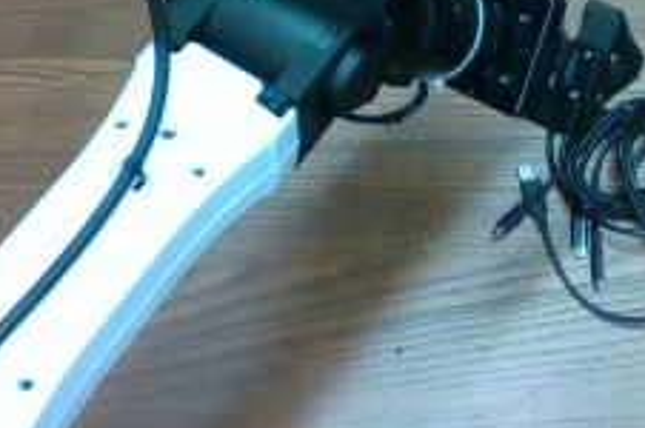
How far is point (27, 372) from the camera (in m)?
0.421
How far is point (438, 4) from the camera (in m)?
0.599
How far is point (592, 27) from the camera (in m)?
0.637
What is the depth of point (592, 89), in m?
0.633
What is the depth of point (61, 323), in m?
0.430
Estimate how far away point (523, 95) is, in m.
0.629
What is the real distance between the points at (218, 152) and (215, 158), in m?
0.002
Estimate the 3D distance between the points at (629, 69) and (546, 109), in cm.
6.8
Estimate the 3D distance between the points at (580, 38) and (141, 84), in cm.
24.5
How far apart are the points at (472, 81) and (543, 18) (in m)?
0.052
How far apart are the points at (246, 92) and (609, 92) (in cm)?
24.7
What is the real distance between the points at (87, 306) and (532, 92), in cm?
26.7
